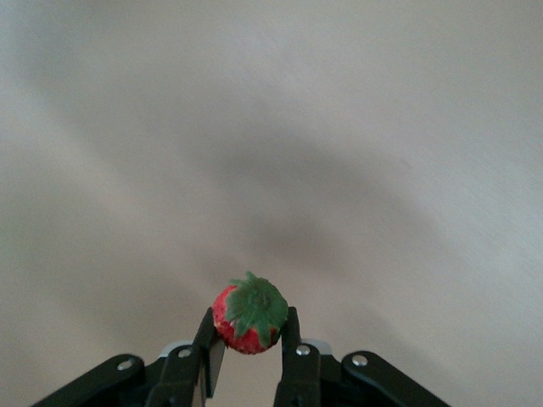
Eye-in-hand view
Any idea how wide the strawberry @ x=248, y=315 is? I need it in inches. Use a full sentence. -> For the strawberry @ x=248, y=315, the width is 1.3 inches.
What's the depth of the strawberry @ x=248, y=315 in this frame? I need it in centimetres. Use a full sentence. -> The strawberry @ x=248, y=315 has a depth from the camera of 14.2 centimetres.
